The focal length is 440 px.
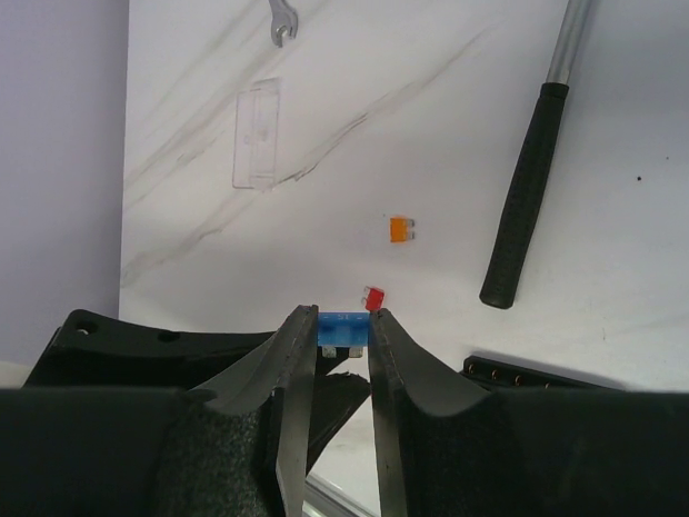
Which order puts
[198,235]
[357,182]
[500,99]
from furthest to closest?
1. [198,235]
2. [357,182]
3. [500,99]

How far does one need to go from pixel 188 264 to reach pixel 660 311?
0.48 meters

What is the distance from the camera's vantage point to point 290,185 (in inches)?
16.16

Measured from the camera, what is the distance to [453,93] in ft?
0.98

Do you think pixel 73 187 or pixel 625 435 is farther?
pixel 73 187

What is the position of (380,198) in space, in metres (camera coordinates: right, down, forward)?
(0.028, -0.047, 0.342)

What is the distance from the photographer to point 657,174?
22.4 centimetres

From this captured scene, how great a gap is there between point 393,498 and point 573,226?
0.23m

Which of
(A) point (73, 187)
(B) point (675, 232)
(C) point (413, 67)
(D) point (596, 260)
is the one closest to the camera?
(B) point (675, 232)

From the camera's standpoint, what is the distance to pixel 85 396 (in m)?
0.03

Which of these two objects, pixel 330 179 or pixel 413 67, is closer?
pixel 413 67

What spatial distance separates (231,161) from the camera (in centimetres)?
47.2

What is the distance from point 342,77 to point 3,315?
569mm

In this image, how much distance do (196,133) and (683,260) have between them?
483 mm

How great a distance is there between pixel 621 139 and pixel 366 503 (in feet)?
1.08

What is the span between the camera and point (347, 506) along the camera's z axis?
37.8cm

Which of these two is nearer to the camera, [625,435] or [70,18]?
[625,435]

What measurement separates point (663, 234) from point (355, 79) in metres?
0.24

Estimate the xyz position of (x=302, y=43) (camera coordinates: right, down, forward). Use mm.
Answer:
(-37, -193, 393)

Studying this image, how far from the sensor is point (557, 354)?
26.0 cm

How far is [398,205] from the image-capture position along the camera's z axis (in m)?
0.33

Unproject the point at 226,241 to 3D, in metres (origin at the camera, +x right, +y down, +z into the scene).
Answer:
(-0.131, -0.018, 0.485)

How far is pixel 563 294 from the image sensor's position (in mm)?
256
